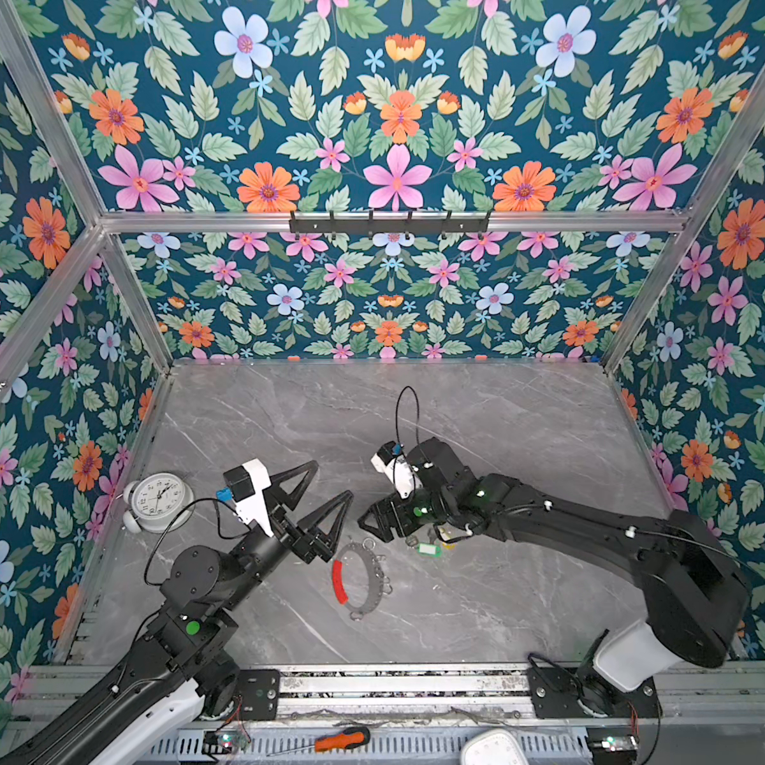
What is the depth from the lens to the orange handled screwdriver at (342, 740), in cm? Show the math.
Edge pixels: (314, 747), (370, 732)
True size ≈ 8.9 cm
Size in pixels = √((370 − 314)² + (747 − 732)²) = 58 px
Focal length ≈ 470 px
Depth = focal length × true size ÷ size in pixels = 470 × 8.9 ÷ 58 = 72.1 cm
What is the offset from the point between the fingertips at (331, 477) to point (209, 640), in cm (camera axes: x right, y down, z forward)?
-13.8, 17.9, -8.3
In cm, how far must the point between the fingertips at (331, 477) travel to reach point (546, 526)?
27.6
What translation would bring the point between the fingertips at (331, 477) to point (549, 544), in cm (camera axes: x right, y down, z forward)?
27.0, 7.0, -6.7
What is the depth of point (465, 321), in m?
1.17
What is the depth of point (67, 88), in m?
0.78
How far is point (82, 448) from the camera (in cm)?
94.2
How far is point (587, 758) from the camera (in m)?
0.70
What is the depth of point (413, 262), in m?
1.05
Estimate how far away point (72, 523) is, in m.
0.91
